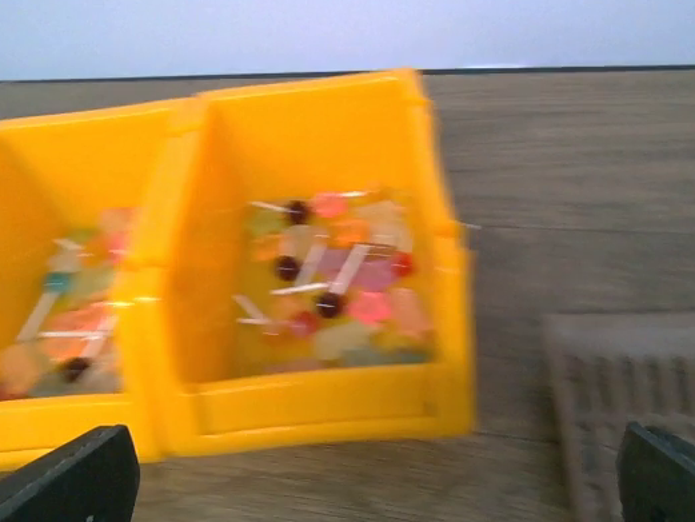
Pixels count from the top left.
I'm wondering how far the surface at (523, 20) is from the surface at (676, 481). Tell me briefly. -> A string stretched from the surface at (676, 481) to the surface at (523, 20) would measure 0.408 m.
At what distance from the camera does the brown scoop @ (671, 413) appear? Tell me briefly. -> The brown scoop @ (671, 413) appears at a camera distance of 0.214 m.
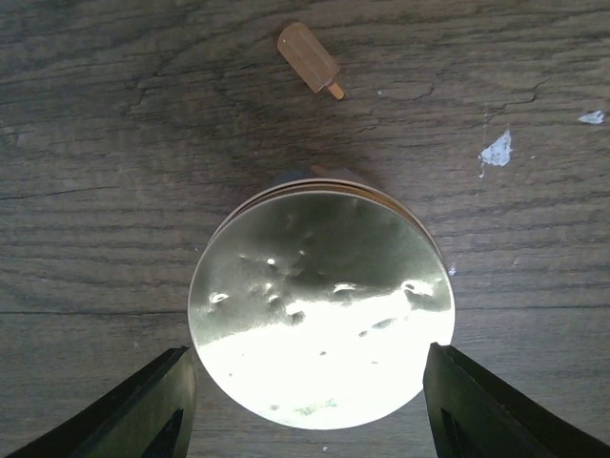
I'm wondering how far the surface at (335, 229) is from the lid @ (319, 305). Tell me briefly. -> A string stretched from the lid @ (319, 305) to the surface at (335, 229) would measure 0.024 m.
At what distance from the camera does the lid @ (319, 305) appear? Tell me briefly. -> The lid @ (319, 305) appears at a camera distance of 0.112 m.
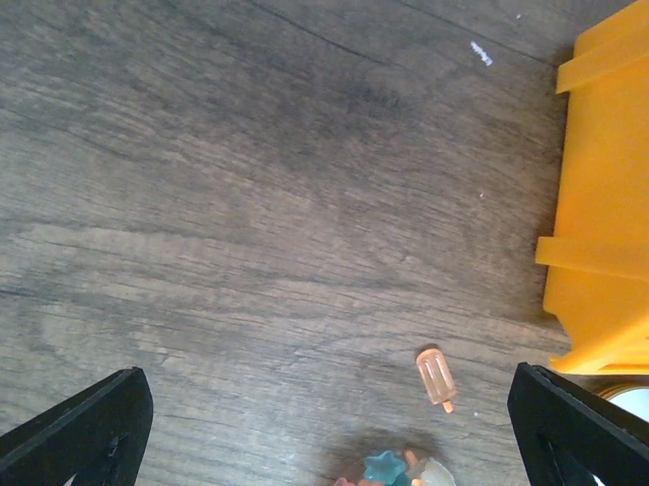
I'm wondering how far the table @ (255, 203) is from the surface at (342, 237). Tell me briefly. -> A string stretched from the surface at (342, 237) to the table @ (255, 203) would measure 0.045 m.
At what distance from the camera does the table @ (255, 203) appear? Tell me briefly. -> The table @ (255, 203) appears at a camera distance of 0.189 m.
